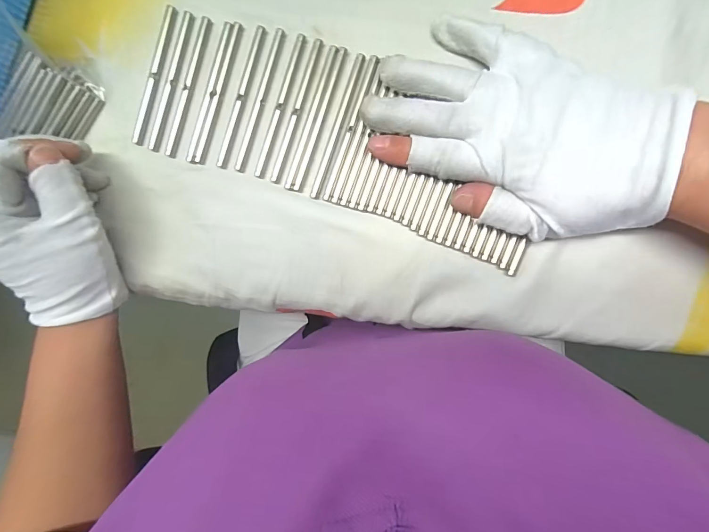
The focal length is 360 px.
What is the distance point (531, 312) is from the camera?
0.220 metres

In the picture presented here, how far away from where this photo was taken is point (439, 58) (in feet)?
0.711

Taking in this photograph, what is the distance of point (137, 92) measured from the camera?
24.3 centimetres

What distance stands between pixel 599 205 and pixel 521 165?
1.66 inches

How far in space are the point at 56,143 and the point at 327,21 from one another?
0.586 ft

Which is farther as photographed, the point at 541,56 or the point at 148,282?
the point at 148,282

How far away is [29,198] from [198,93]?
0.382 feet

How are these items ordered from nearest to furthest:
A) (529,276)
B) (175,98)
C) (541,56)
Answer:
(541,56), (529,276), (175,98)

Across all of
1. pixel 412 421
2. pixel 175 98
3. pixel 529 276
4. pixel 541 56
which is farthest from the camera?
pixel 175 98

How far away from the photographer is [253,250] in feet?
0.795

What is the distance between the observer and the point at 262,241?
0.241 m

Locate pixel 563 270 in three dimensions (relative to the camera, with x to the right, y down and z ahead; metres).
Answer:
(0.125, 0.003, 0.215)

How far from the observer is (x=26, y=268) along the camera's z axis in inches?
8.10

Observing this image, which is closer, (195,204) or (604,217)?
(604,217)

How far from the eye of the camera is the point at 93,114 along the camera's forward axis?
0.248 meters

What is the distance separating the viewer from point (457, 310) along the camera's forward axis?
227 mm

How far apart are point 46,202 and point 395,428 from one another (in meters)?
0.225

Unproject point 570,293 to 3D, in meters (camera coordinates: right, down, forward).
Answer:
(0.130, 0.017, 0.216)

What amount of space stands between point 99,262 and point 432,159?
21.2cm

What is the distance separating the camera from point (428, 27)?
0.718 ft

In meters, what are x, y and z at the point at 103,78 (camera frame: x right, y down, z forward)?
(-0.173, -0.129, 0.246)

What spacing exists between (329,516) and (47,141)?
24.8cm
